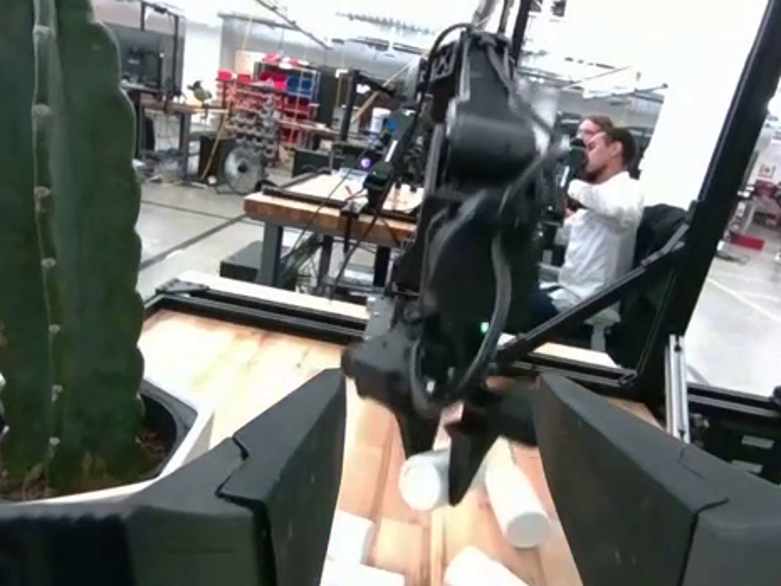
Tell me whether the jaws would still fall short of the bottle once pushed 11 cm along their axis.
yes
